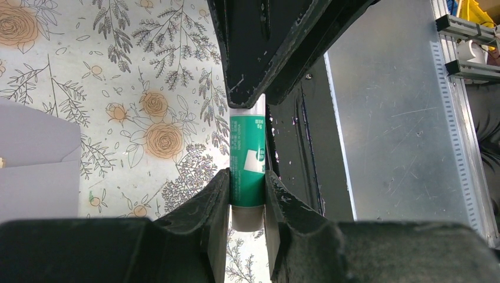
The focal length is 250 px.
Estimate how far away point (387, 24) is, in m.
0.505
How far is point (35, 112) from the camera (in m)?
0.228
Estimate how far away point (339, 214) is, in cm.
37.3
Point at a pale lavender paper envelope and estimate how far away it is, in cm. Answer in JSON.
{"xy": [40, 150], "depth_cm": 22.6}
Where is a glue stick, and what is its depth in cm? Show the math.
Location: (247, 161)
Opposite edges: (247, 109), (247, 231)
Size in pixels = 231 − 109 = 122 px
Physical size ≈ 6.4 cm
Depth = focal length × physical size / size in pixels = 250 × 6.4 / 122 = 13.1 cm
